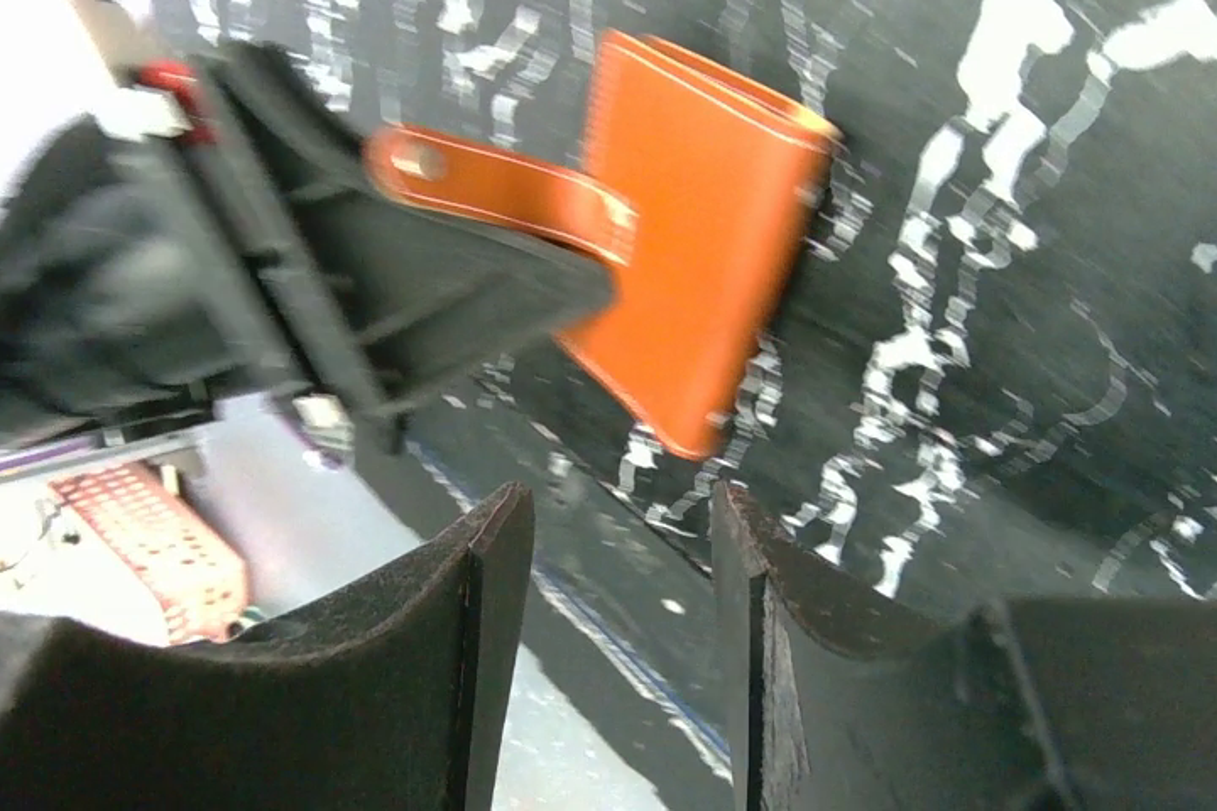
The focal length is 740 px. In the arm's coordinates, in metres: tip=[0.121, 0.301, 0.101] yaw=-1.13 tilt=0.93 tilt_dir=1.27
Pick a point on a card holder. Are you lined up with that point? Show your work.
Card holder: pixel (700, 237)
Going straight down, the gripper lands at: (841, 408)
Gap right in the picture ≈ -0.032 m
Gap up in the picture ≈ 0.047 m
Picture right, in the arm's axes = (cos(yaw), sin(yaw)) = (cos(-1.13), sin(-1.13)) = (0.427, -0.904)
Picture up, in the arm's axes = (-sin(yaw), cos(yaw)) = (0.904, 0.427)
Move = gap right * picture right + gap up * picture up = -0.032 * (0.427, -0.904) + 0.047 * (0.904, 0.427) = (0.029, 0.049) m
New position = tip + move = (0.121, 0.301) + (0.029, 0.049) = (0.150, 0.350) m
Distance to move = sqrt(0.029^2 + 0.049^2) = 0.057 m
Lined up (within 0.02 m)? 0.057 >= 0.02, so no
